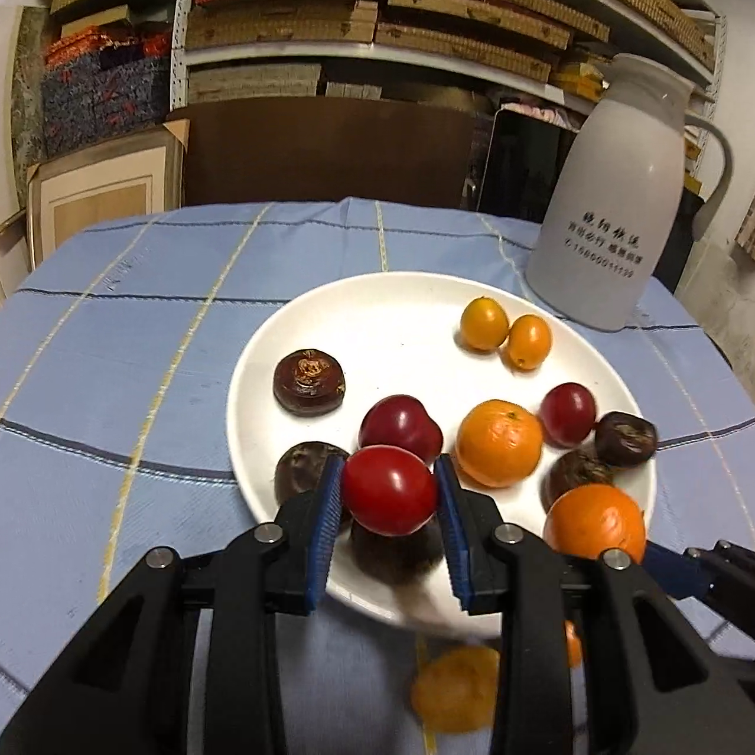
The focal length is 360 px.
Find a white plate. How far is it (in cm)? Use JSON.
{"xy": [392, 317], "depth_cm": 27.7}
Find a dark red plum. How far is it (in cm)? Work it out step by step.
Location: (402, 428)
Edges: (364, 417), (442, 436)
Apparent span = √((442 - 364)² + (436 - 417)²) = 80 px
Actual span ≈ 3.9 cm
Distance from the camera = focal length · actual span / apparent span = 360 · 3.9 / 80 = 17.6 cm
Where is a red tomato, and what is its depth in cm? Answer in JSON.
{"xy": [389, 490], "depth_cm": 10.5}
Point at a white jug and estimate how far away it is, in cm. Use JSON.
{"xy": [622, 194], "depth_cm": 25.4}
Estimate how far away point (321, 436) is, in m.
0.20
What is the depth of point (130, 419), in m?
0.19
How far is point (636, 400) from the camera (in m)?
0.27
